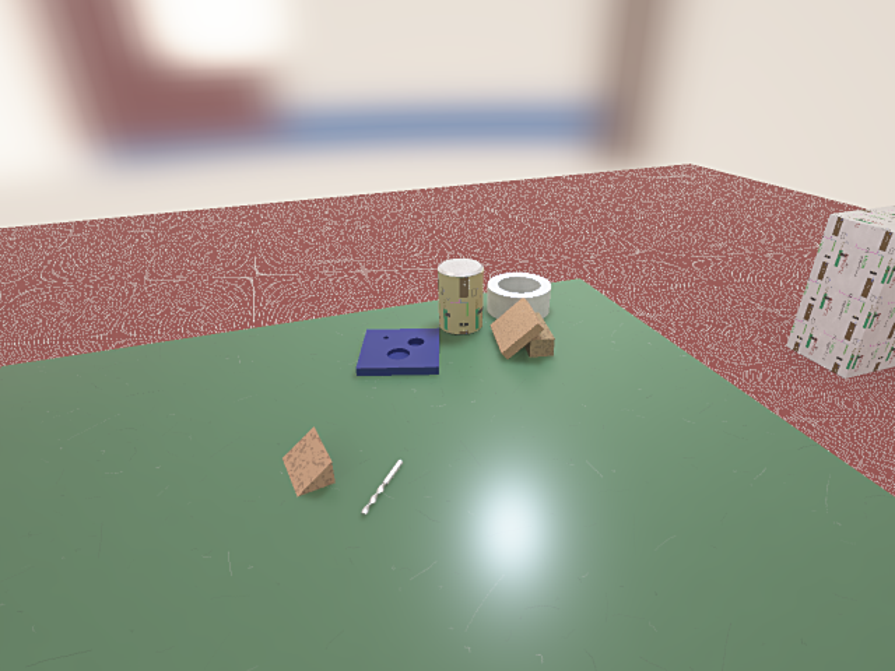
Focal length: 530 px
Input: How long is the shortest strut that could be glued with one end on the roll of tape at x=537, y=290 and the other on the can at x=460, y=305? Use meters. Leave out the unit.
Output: 0.030
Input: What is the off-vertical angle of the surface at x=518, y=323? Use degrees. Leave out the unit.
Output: 49
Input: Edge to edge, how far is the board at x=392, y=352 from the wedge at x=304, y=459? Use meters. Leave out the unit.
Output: 0.155
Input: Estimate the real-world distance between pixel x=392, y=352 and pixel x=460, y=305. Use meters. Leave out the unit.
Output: 0.133
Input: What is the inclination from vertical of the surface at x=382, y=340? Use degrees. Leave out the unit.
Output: 89
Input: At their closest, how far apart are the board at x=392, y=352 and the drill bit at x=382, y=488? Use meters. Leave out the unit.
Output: 0.185
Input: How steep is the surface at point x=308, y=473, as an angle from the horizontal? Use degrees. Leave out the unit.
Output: 36
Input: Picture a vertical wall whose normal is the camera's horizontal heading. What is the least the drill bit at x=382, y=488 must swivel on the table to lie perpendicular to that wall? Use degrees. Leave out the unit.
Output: 24
